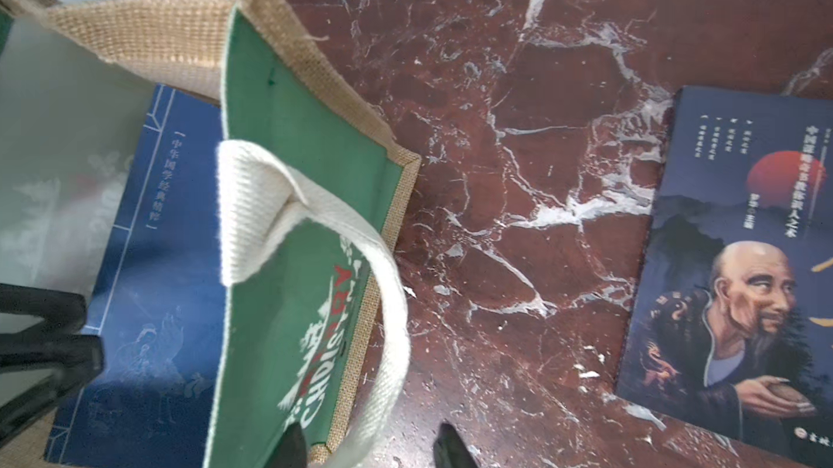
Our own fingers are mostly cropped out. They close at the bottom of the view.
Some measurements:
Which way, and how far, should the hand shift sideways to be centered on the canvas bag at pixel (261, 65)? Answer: Left: 3.7 cm.
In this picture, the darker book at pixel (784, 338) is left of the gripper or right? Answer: Right.
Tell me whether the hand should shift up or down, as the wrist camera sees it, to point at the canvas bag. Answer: Up.
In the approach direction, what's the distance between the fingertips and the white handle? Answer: Roughly 4.9 cm.
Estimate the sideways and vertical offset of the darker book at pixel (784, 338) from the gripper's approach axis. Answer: Right: 26.1 cm, then down: 8.5 cm.
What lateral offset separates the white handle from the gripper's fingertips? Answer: Left: 3.1 cm.
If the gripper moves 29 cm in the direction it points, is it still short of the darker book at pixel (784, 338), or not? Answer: Nope.
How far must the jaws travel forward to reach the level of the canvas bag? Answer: Roughly 7.9 cm.
